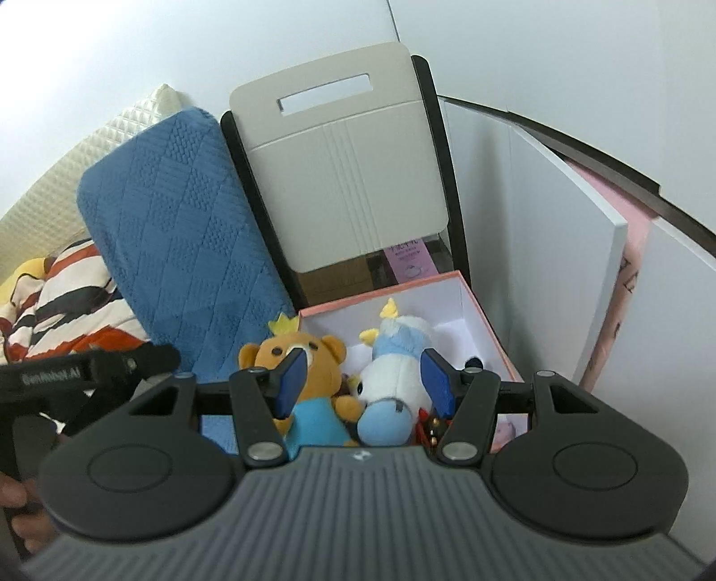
farther one between pixel (x=134, y=80) and pixel (x=341, y=437) - Pixel (x=134, y=80)
pixel (x=246, y=440) ↔ the black rail located at (x=581, y=149) distance - 42.5 cm
camera range to the black rail located at (x=581, y=149) - 30.8 cm
pixel (x=473, y=426) → pixel (x=228, y=405) length - 6.9 cm
camera depth of pixel (x=228, y=405) - 8.9 cm
estimated depth of pixel (x=262, y=101) - 40.7 cm
